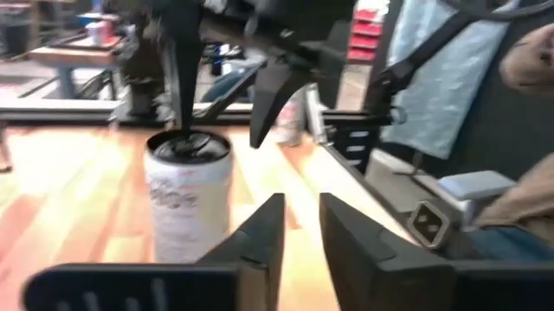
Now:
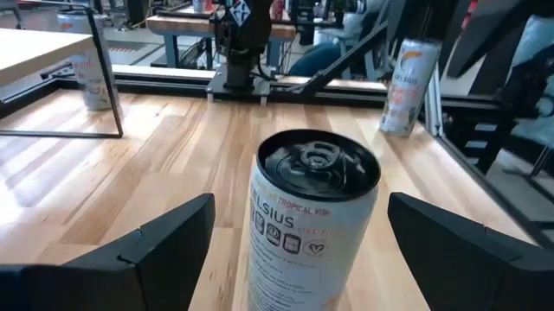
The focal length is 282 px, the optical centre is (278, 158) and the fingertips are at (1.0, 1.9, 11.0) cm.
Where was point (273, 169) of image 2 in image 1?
[160, 154]
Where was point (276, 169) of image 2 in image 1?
[162, 153]
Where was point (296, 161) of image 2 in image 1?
[176, 146]
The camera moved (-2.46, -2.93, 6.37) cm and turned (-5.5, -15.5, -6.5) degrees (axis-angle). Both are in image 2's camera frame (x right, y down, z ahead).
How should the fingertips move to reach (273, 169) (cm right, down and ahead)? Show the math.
Same point in image 1: (160, 154)
Lens distortion: small
Without the rotation = (160, 154) rotated by (5.5, 15.5, 6.5) degrees = (244, 120)
Disparity in y = 120 - 169 = -49 px
Pixels from centre = 120 - 158 = -38 px
Depth = (focal length × move down - pixels from centre × move ahead) / disparity = (282 × (-2.93) - (-38) × 6.37) / (-49) = (-826.26 - (-242.06)) / (-49) = -584.2 / (-49) = 11.9 cm
Right of the camera = (x - centre x) × depth / focal length = (273 - 278) × 11.9 / 282 = -0.2 cm
Down from the camera = (y - centre y) × depth / focal length = (169 - 158) × 11.9 / 282 = 0.5 cm
Offset = (right, down, depth) - fingertips = (-0.2, 0.5, 11.9) - (1.0, 1.9, 11.0) = (-1.2, -1.4, 0.9) cm
Between the fingers? maybe
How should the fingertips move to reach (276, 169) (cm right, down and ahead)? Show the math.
Same point in image 1: (162, 153)
Lens distortion: small
Without the rotation = (162, 153) rotated by (5.5, 15.5, 6.5) degrees = (246, 119)
Disparity in y = 119 - 169 = -50 px
Pixels from centre = 119 - 158 = -39 px
Depth = (focal length × move down - pixels from centre × move ahead) / disparity = (282 × (-2.93) - (-39) × 6.37) / (-50) = (-826.26 - (-248.43)) / (-50) = -577.83 / (-50) = 11.6 cm
Right of the camera = (x - centre x) × depth / focal length = (276 - 278) × 11.6 / 282 = -0.1 cm
Down from the camera = (y - centre y) × depth / focal length = (169 - 158) × 11.6 / 282 = 0.5 cm
Offset = (right, down, depth) - fingertips = (-0.1, 0.5, 11.6) - (1.0, 1.9, 11.0) = (-1.1, -1.4, 0.6) cm
Between the fingers? maybe
